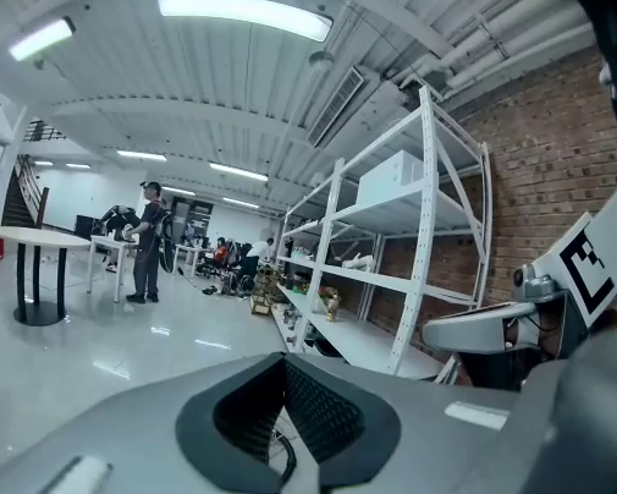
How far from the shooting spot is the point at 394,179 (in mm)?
955

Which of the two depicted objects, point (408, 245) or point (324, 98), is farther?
point (324, 98)

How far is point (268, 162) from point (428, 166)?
360.4 cm

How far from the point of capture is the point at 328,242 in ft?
5.109

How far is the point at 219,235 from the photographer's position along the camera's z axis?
4773 millimetres

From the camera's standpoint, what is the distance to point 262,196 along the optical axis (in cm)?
494.7

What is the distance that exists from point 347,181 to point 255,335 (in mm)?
2001

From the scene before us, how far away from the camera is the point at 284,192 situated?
4.969 meters

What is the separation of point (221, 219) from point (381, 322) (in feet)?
15.281

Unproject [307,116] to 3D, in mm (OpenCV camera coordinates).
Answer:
(25, -1783, 2290)

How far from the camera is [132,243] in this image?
174.9 centimetres

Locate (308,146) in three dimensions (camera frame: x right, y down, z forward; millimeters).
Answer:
(26, -1463, 2544)

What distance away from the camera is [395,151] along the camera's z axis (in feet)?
3.724

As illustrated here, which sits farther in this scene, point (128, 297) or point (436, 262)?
point (128, 297)

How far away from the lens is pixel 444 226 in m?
1.109

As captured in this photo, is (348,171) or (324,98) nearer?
(348,171)

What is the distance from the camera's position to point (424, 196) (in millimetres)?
693

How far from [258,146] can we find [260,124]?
3.023 ft

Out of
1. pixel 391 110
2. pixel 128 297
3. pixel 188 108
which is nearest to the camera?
pixel 391 110

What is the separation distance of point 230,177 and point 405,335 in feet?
16.673

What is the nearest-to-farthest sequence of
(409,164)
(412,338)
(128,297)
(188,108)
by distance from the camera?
(409,164)
(412,338)
(128,297)
(188,108)

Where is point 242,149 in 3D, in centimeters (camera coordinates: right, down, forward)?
(-125.3, -195.8, 332.5)

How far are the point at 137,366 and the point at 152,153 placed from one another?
3.845m
